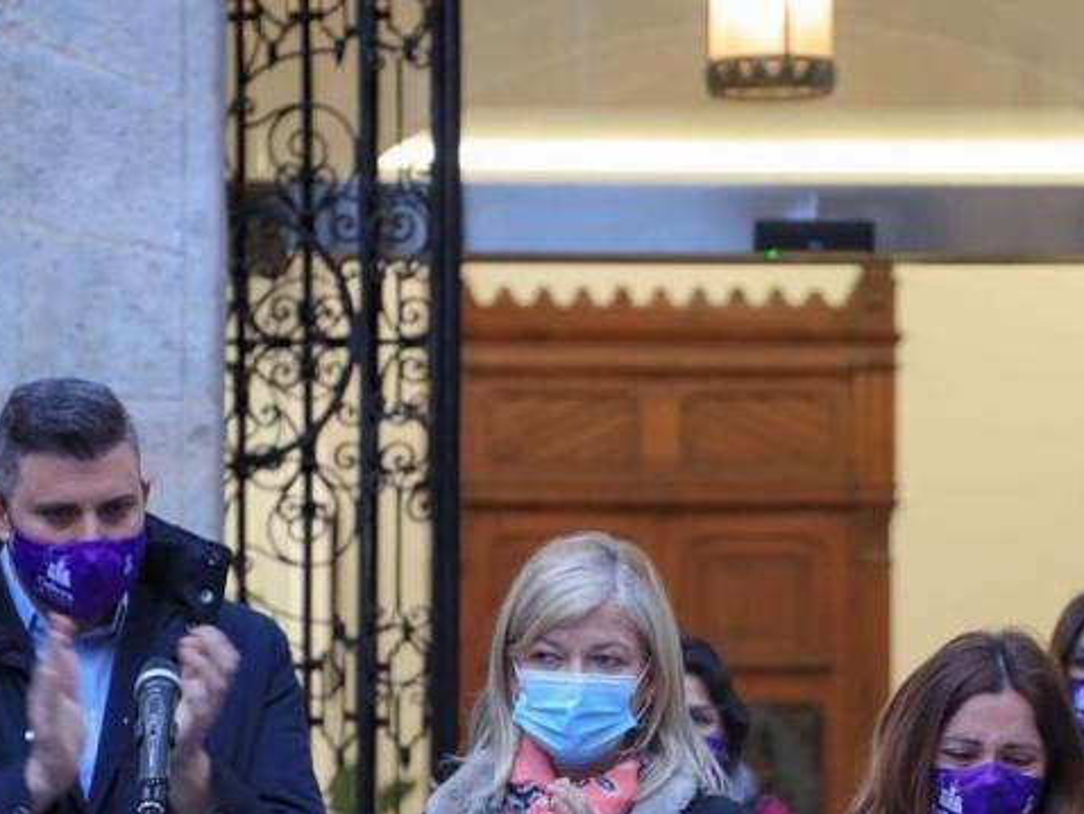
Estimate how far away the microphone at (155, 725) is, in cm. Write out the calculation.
Edge pixels: (157, 662), (157, 805)
True size across the view: about 16.8 cm
Size in the image = 805 - 662 = 143 px
Focal length: about 3660 px
Depth = focal length * true size / size in the image = 3660 * 16.8 / 143 = 430.0 cm
